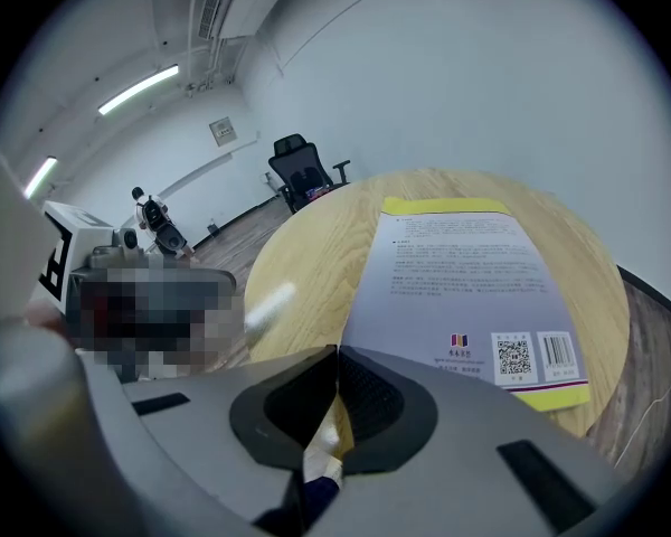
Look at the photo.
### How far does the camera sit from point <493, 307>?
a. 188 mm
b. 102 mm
b

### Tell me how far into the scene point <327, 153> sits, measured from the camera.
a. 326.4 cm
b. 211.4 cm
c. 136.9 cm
b

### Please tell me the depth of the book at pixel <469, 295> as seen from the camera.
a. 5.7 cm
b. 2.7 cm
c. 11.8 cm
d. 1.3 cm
c

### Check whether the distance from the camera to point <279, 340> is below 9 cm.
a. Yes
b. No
b

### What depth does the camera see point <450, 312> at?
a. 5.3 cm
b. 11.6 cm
b

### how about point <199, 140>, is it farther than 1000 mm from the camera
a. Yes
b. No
a

